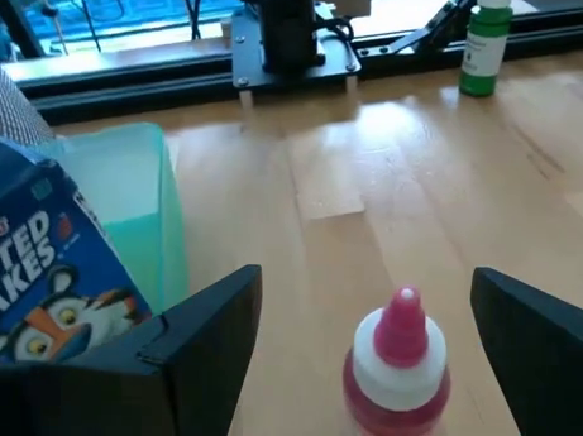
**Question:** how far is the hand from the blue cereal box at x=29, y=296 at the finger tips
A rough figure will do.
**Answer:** 13 cm

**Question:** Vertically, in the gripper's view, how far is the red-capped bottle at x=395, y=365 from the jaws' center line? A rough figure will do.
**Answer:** down 2 cm

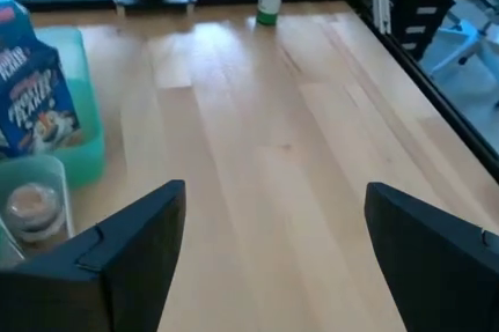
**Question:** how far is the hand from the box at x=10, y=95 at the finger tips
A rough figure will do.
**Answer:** 27 cm

